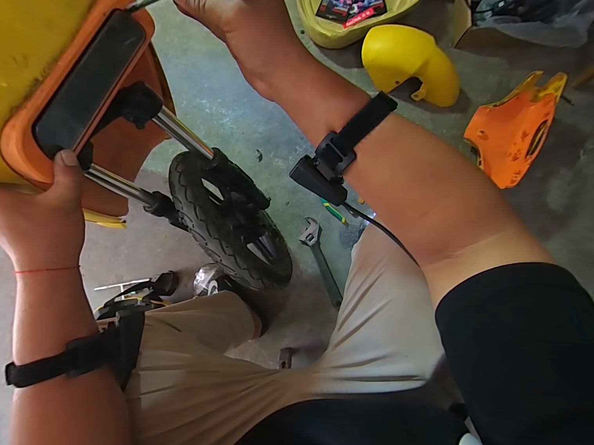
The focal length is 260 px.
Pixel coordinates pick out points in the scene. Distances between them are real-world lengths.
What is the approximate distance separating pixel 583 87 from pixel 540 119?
278 mm

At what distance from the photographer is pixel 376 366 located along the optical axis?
343 mm

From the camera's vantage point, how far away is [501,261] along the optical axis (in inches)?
7.85

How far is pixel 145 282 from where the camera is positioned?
0.822 metres

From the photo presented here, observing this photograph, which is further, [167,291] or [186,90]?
[186,90]

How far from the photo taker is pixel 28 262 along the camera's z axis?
25.3 cm

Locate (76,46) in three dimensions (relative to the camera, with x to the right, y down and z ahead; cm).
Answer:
(-21.1, -16.9, 24.8)

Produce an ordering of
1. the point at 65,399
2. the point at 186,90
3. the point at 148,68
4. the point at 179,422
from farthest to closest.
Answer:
the point at 186,90 → the point at 148,68 → the point at 179,422 → the point at 65,399

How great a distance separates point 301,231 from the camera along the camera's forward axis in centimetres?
84.4

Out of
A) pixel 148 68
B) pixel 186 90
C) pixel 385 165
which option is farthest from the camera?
pixel 186 90

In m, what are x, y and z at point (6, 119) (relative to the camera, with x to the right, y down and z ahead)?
(-0.255, -0.091, 0.227)

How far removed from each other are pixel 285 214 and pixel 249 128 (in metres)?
0.323

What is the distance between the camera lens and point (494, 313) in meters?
0.208

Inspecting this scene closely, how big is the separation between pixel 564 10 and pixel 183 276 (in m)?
1.369

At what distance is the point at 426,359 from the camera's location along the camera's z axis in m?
0.289

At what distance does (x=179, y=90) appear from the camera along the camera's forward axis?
903mm

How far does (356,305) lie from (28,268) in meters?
0.375

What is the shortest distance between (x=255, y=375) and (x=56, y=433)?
0.251 meters

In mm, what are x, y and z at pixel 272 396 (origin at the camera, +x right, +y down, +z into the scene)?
(-38, 271, 403)

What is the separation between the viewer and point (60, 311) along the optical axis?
266mm

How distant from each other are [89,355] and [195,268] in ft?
1.892

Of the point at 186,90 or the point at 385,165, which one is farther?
the point at 186,90

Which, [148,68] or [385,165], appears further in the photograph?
[148,68]
